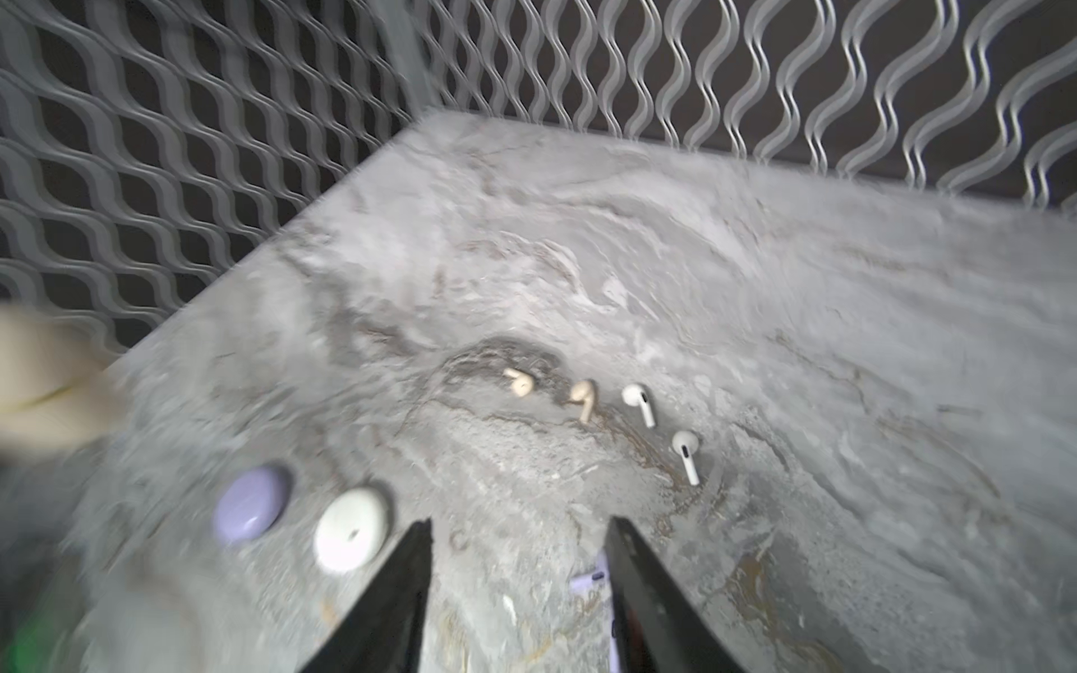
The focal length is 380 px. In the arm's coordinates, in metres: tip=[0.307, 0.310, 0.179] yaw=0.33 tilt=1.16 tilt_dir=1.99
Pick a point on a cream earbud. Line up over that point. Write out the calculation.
Cream earbud: at (581, 393)
Where the gripper would land: (570, 604)
Error right in the picture ≈ 0.020 m
Error up in the picture ≈ 0.125 m
Picture right, in the arm's axes = (cos(yaw), sin(yaw)) = (cos(0.33), sin(0.33)) = (0.946, 0.324)
Picture up, in the arm's axes = (-sin(yaw), cos(yaw)) = (-0.324, 0.946)
Move = error right * picture right + error up * picture up = 0.020 * (0.946, 0.324) + 0.125 * (-0.324, 0.946) = (-0.022, 0.125) m
New position = tip + move = (0.307, 0.310) + (-0.022, 0.125) = (0.285, 0.435) m
Distance to move = sqrt((-0.022)^2 + 0.125^2) = 0.127 m
Lined up before moving (within 0.02 m)? 0.127 >= 0.02, so no
